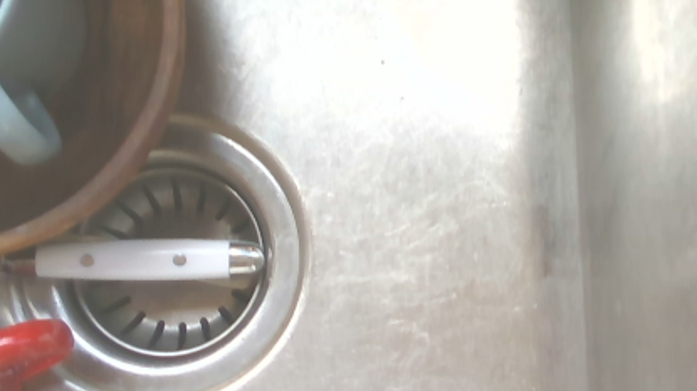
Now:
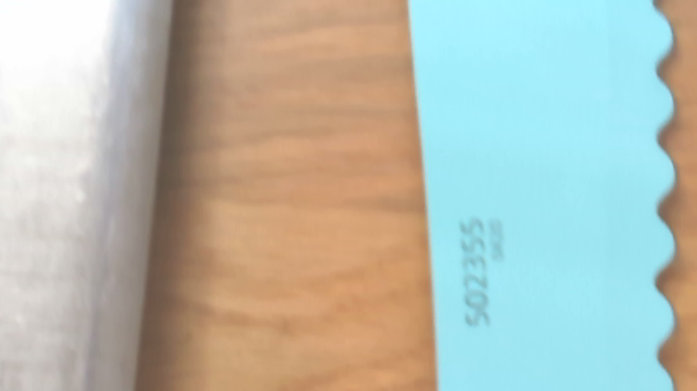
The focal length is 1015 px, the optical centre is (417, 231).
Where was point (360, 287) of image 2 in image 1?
out of view
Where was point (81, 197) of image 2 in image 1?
out of view
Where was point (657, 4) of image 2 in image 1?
out of view
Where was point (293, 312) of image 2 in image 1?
out of view
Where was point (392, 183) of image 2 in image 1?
out of view
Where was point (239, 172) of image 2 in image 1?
out of view
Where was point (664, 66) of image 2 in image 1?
out of view
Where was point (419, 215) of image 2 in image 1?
out of view
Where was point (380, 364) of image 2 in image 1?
out of view
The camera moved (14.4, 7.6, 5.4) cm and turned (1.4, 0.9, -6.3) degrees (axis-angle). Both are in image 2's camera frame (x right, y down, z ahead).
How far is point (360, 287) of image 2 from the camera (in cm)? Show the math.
Same point in image 1: out of view, so can't triangulate
Depth ≈ 14.7 cm
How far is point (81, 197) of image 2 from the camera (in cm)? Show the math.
Same point in image 1: out of view, so can't triangulate
Depth ≈ 13.6 cm
